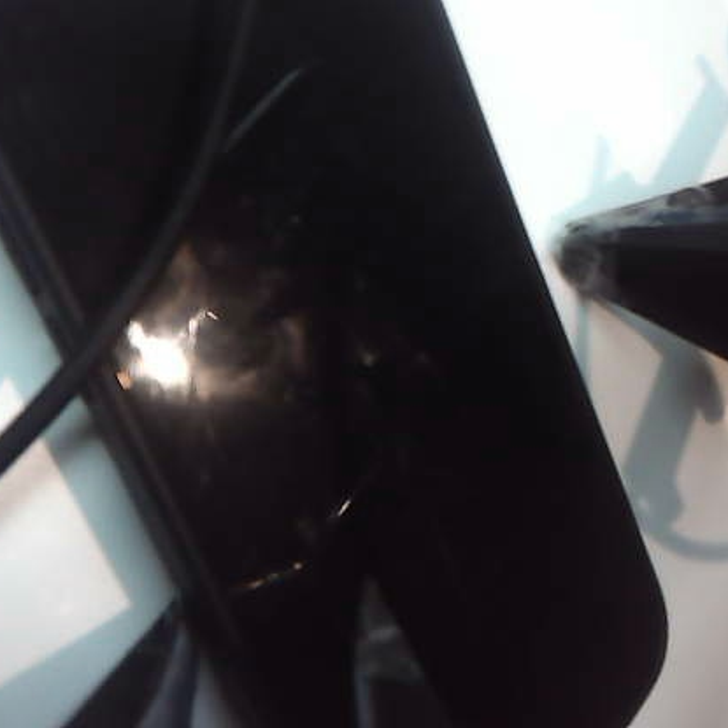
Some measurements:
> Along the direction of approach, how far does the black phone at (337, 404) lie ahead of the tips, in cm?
2.3
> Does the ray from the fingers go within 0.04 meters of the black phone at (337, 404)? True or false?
true
